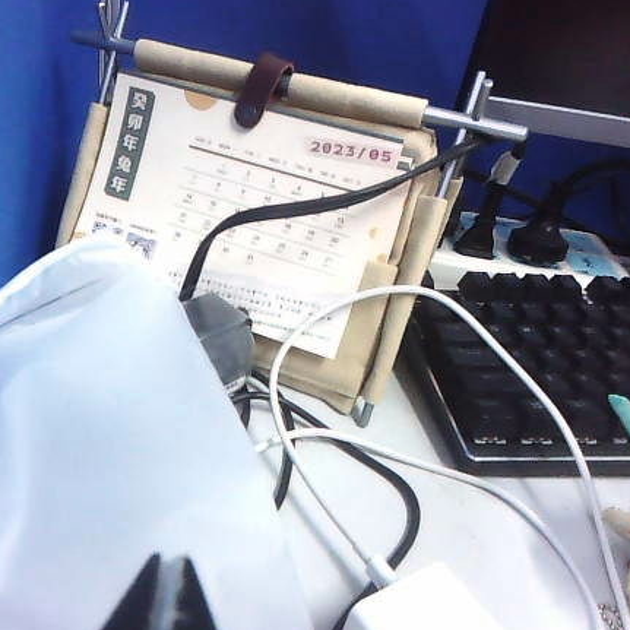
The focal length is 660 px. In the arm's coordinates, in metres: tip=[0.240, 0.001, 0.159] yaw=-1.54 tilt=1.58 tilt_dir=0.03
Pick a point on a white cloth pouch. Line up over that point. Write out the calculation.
White cloth pouch: pixel (107, 448)
Going straight down, the gripper lands: below the image
Gap right in the image ≈ -0.028 m
Gap up in the image ≈ 0.114 m
Image right, in the arm's axes = (cos(yaw), sin(yaw)) = (cos(-1.54), sin(-1.54)) = (0.031, -1.000)
Image up, in the arm's axes = (-sin(yaw), cos(yaw)) = (1.000, 0.031)
Move = gap right × image right + gap up × image up = -0.028 × (0.031, -1.000) + 0.114 × (1.000, 0.031) = (0.113, 0.032) m
New position = tip + move = (0.240, 0.001) + (0.113, 0.032) = (0.353, 0.033) m
Distance to move = √(0.113² + 0.032²) = 0.117 m
Lined up already (within 0.02 m)? 0.117 ≥ 0.02, so no
